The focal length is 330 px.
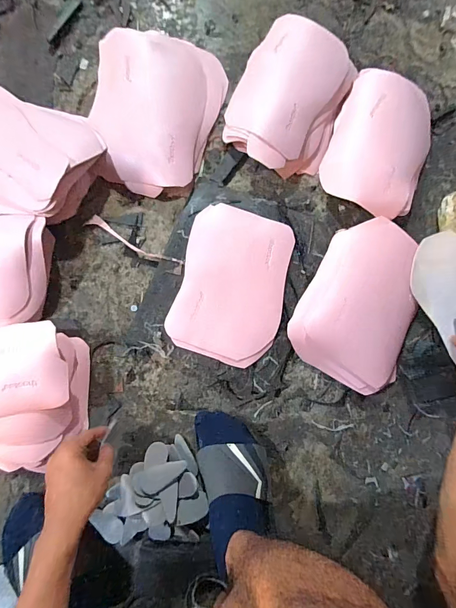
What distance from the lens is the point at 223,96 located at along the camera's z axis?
61.0cm

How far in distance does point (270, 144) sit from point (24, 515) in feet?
2.304

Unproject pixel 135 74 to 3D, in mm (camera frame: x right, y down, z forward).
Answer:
(-160, -398, 563)

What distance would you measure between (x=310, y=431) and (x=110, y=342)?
1.229 feet

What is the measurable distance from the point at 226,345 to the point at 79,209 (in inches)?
13.78

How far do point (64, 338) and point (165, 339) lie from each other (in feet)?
0.523

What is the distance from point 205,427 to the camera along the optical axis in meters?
0.513

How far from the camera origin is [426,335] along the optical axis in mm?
585

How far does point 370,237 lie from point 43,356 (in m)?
0.565

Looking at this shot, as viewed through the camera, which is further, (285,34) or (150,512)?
(285,34)

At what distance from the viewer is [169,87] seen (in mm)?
573

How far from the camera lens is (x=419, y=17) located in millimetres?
681

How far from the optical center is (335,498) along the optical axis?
55.1 centimetres

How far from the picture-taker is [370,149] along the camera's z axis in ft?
1.943

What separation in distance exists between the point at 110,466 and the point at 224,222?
16.33 inches

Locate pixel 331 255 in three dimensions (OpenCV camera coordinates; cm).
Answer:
(18.6, -8.6, 58.2)

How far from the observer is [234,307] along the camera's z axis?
0.558 metres

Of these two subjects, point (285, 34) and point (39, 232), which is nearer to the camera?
point (39, 232)

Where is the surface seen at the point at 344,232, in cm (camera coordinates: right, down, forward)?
(21.2, -13.1, 59.2)

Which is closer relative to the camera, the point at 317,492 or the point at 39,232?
the point at 39,232

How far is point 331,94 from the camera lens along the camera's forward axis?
23.58 inches
